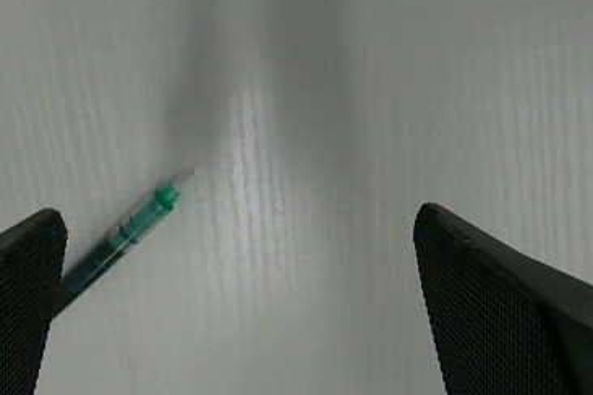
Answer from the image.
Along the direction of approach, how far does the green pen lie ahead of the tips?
Approximately 41 mm.

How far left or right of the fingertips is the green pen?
Left: 28 mm.

